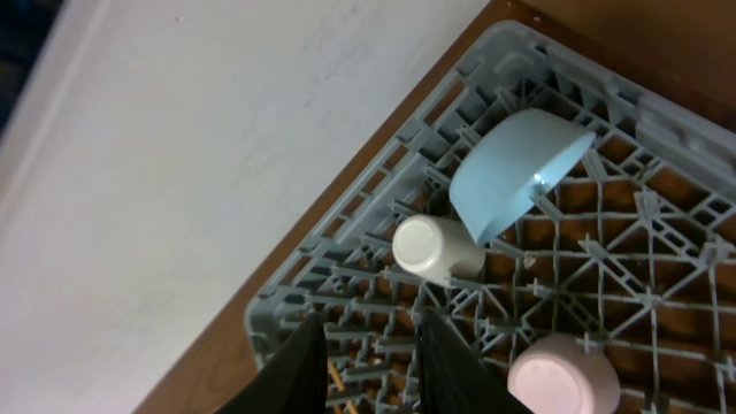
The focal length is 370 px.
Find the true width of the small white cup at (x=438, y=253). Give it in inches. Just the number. 2.5
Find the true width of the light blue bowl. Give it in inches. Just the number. 2.1
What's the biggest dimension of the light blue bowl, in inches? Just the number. 4.0
